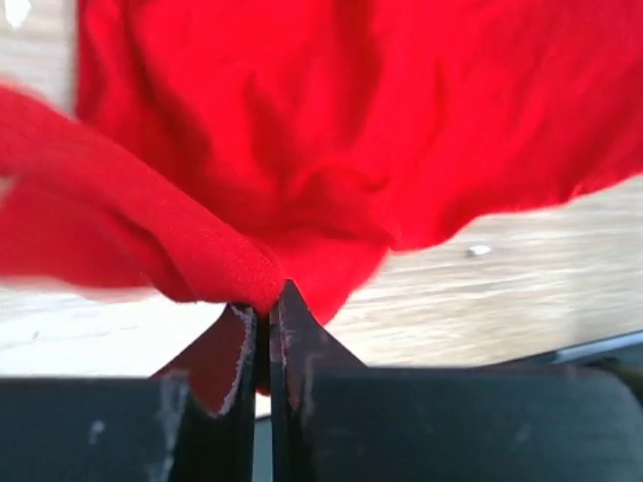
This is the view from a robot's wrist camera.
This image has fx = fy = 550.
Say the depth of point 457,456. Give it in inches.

1.3 inches

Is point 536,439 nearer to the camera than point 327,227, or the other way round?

point 536,439

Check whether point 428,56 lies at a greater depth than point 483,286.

no

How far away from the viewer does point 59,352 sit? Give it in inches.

10.4 inches

